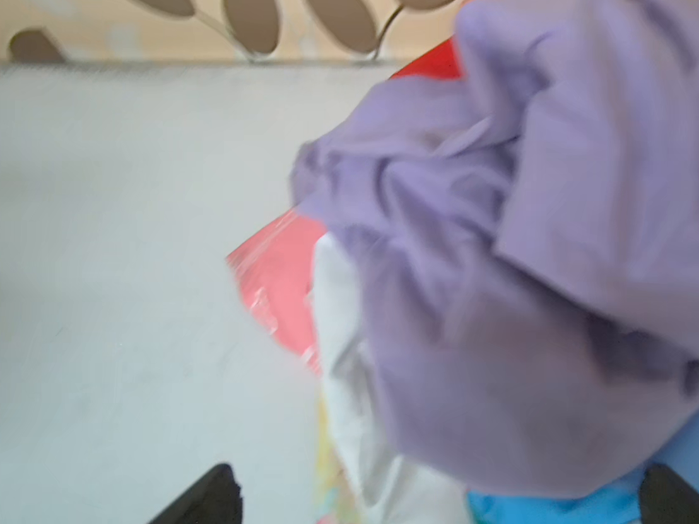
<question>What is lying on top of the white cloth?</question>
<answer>The lavender cloth</answer>
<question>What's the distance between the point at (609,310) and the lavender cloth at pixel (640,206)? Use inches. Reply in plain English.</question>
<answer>distance from the point at (609,310) to the lavender cloth at pixel (640,206) is roughly 2 in</answer>
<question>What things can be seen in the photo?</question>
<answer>A pile of cloths and other colourful items, a pale surface, patterned material and dark gripper tips</answer>
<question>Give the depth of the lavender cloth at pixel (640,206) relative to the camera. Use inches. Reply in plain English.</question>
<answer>The distance from the camera to the lavender cloth at pixel (640,206) is 6 in.</answer>
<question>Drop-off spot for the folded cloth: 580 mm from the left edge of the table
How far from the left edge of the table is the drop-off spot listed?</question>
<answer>The drop-off spot is listed as 580 mm from the left edge of the table.</answer>
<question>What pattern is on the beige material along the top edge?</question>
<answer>It has brown leaf-like ovals with thin curving stems.</answer>
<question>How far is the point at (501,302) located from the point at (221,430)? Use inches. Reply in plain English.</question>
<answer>As the crow flies, the point at (501,302) to the point at (221,430) is 9 in.</answer>
